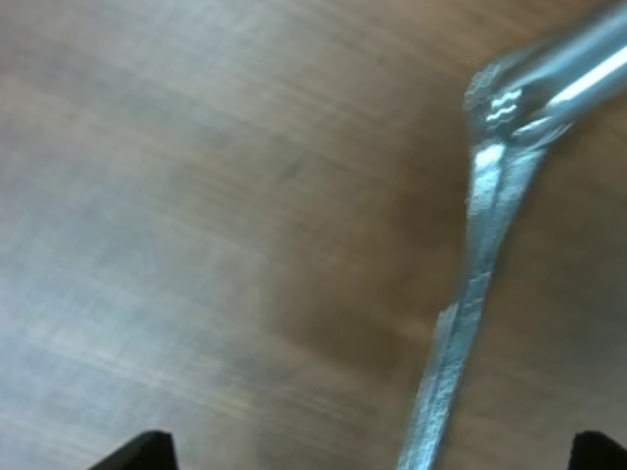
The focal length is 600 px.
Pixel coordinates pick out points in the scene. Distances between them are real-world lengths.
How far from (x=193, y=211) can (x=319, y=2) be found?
0.046 meters

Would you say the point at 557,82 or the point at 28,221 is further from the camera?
the point at 28,221

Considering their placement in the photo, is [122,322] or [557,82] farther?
[122,322]

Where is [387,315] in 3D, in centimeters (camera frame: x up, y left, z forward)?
(-1.6, -1.5, 12.0)

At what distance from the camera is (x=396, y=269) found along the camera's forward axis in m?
0.117

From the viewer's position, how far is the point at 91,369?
5.18 inches

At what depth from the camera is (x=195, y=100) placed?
115 mm

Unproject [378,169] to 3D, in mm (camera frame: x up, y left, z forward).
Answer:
(12, -12, 113)

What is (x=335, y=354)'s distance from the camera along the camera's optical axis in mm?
123

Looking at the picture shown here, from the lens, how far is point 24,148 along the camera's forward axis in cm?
12.2

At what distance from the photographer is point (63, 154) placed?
0.121 metres

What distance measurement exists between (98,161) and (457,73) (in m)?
0.070

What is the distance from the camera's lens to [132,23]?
114mm

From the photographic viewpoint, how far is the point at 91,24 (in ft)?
0.377

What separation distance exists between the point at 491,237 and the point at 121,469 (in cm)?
7.4

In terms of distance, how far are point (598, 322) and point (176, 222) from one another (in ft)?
0.282

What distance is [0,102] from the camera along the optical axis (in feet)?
0.396

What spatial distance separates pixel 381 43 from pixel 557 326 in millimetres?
64

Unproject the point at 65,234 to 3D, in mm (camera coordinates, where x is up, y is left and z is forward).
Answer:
(0, 49, 125)

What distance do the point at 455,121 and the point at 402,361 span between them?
0.049 meters
